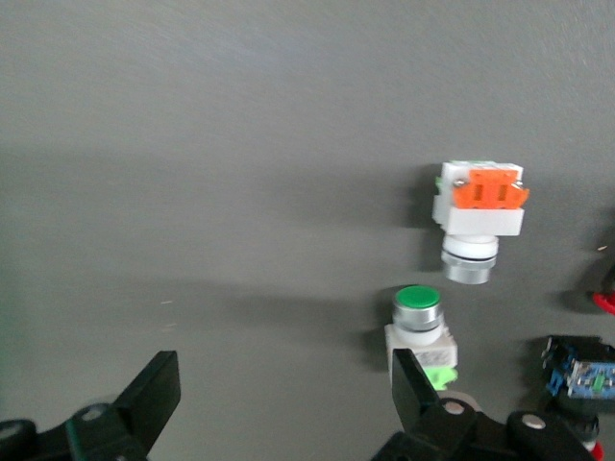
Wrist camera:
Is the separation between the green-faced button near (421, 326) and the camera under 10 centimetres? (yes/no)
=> No
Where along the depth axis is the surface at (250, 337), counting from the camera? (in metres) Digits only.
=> 0.25
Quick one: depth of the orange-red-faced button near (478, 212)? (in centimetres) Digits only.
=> 19
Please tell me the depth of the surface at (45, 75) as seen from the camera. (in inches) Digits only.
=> 8
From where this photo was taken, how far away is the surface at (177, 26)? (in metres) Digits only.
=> 0.19
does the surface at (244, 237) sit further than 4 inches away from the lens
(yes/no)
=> Yes
